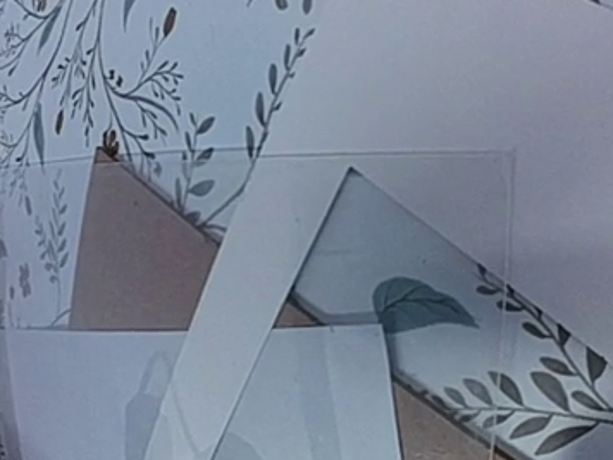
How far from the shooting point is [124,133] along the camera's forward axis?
0.608 feet

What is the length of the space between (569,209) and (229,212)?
0.086m

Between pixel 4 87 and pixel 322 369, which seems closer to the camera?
pixel 322 369

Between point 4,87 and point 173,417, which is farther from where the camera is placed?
point 4,87

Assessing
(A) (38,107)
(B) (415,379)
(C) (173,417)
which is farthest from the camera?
(A) (38,107)

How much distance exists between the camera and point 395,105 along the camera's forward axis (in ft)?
0.373

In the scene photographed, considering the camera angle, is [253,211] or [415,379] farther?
[253,211]

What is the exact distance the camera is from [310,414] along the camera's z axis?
0.133 meters

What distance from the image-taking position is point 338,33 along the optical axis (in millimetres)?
122

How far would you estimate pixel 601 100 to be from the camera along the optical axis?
0.281ft

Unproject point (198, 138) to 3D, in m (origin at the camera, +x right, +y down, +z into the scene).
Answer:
(-0.029, -0.025, 0.157)

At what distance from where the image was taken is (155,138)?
0.172 metres

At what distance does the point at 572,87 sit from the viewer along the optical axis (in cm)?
8.9

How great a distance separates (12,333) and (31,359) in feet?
0.089

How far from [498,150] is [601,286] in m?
0.030

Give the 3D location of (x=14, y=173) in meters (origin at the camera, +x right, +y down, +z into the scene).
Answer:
(-0.143, -0.027, 0.263)

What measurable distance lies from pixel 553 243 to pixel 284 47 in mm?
77

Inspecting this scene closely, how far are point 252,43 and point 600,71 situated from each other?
8.6 centimetres

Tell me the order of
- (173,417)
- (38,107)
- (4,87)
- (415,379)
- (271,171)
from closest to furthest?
(415,379) → (271,171) → (173,417) → (38,107) → (4,87)

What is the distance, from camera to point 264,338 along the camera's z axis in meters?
0.143

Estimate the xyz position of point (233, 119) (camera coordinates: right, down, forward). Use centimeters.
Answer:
(-1.9, -2.8, 14.7)

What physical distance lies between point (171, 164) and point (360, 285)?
0.243 feet

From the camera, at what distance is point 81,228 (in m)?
0.210
